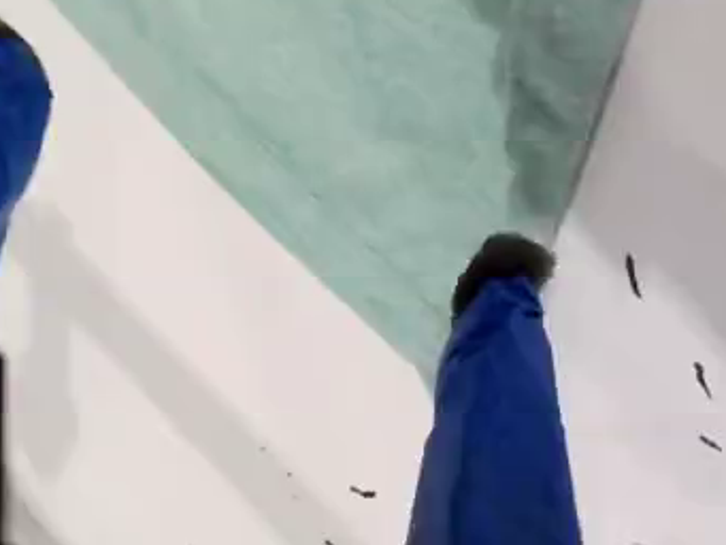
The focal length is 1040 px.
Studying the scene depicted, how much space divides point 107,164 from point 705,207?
20.3 cm

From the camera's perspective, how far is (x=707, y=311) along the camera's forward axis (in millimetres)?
233

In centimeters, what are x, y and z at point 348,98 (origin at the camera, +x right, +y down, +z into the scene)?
(-0.4, -4.5, 28.0)

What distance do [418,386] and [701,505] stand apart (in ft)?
0.280

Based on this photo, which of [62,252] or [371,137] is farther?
[62,252]

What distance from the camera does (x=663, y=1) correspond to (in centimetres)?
22.0

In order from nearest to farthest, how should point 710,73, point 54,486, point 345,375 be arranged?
point 710,73 → point 345,375 → point 54,486

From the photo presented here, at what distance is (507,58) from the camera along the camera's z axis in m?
0.247

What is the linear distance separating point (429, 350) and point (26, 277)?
0.185 metres

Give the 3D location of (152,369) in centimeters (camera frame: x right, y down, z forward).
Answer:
(-7.2, 3.4, 36.9)

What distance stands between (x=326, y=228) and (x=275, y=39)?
5.2 cm

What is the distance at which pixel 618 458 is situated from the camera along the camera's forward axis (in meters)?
0.258

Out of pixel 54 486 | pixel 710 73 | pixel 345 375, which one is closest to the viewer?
pixel 710 73

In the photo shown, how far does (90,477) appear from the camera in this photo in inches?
16.29

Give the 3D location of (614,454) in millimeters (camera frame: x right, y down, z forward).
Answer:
(64, 46, 258)

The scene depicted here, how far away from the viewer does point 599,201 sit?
9.52 inches

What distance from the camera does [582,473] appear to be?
0.265 metres

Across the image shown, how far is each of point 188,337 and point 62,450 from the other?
0.339 feet

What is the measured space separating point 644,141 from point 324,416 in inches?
5.40

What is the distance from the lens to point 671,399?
244mm

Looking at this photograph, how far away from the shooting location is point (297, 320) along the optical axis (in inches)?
12.45

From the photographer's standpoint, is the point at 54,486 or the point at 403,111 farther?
the point at 54,486

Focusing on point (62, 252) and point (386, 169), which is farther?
point (62, 252)
